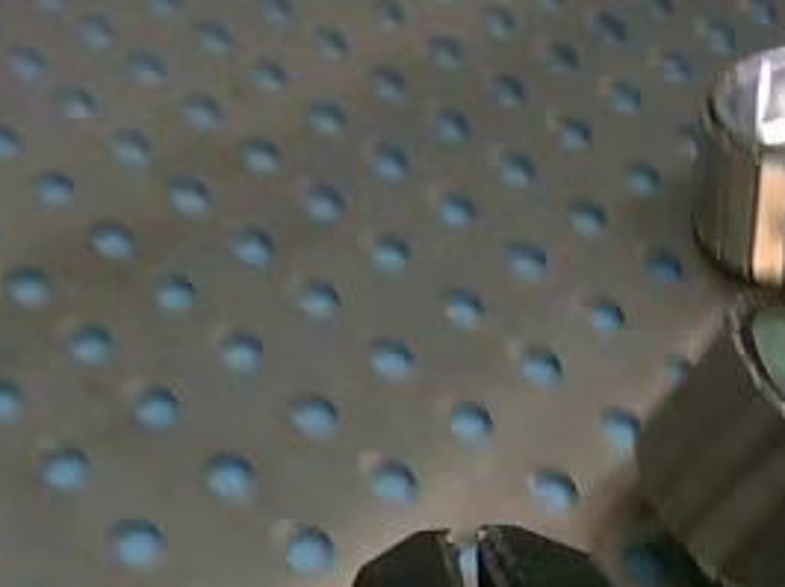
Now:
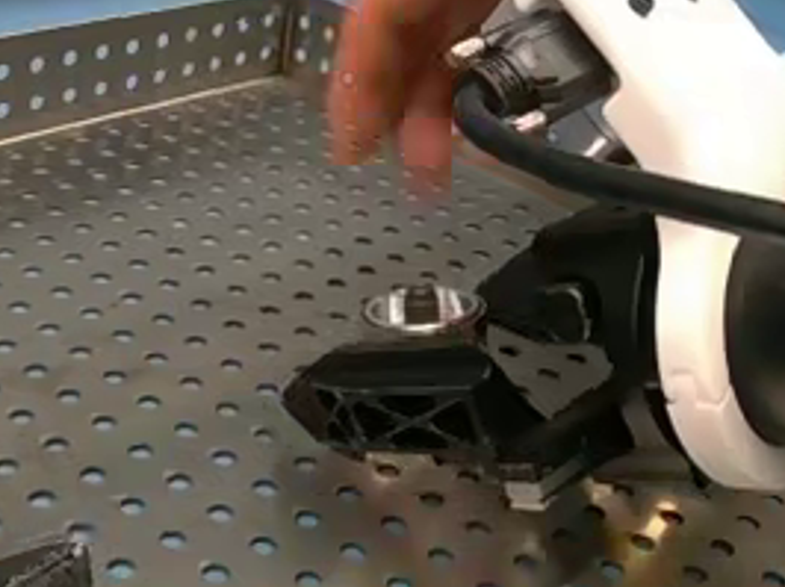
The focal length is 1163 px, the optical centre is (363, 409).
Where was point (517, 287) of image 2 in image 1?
moved
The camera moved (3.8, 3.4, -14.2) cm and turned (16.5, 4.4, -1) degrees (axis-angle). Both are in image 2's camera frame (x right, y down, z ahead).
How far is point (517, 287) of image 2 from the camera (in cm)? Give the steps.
In image 1: it moved, so can't triangulate
Depth by eye ≈ 26.7 cm
